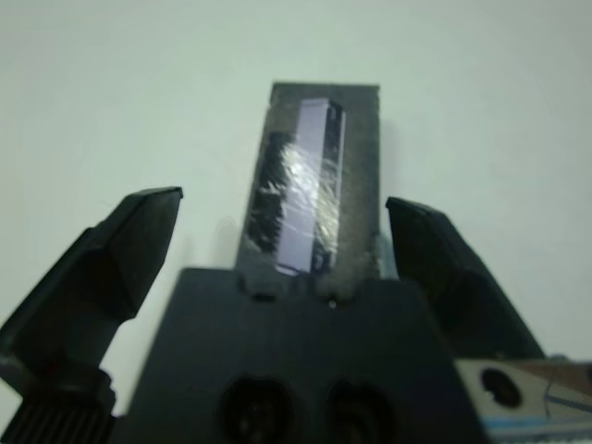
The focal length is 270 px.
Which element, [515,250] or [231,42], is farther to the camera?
[231,42]

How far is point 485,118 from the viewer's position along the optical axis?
16.1cm

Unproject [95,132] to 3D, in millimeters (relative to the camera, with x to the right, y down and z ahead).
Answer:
(-110, -54, 163)

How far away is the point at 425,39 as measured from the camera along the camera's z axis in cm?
18.8

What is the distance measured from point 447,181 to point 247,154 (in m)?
0.109

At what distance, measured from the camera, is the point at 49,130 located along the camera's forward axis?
165 millimetres

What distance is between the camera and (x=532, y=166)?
0.147 m

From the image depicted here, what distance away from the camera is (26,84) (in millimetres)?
183

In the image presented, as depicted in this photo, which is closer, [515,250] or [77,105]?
[515,250]

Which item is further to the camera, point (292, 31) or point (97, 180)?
point (292, 31)

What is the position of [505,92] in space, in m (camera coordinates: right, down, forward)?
(0.141, -0.083, 0.168)

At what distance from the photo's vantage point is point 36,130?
165mm

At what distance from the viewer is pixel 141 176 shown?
149 mm

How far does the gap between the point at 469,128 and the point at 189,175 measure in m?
0.163

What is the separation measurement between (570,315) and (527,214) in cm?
5.0

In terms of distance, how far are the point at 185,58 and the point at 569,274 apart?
25.1cm

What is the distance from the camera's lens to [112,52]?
19.2 cm

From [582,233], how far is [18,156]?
31.1 centimetres

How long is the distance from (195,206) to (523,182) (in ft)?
0.571

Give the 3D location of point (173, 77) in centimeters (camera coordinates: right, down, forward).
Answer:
(-7.0, -9.6, 17.9)

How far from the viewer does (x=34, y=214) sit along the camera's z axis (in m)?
0.142
